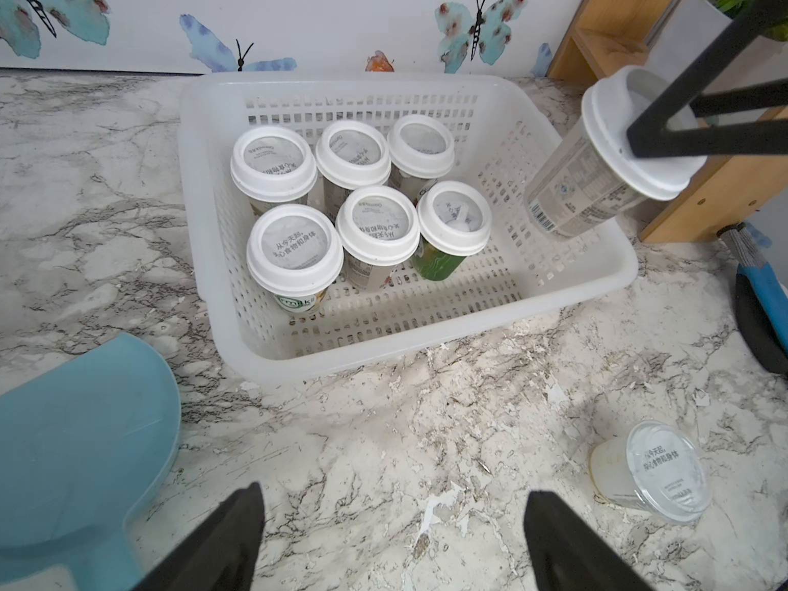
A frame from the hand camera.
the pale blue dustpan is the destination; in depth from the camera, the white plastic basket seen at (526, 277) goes closer
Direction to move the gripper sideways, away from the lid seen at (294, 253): right.
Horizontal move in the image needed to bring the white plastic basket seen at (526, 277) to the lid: left.
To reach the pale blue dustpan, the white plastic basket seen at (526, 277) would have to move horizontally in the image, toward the left.
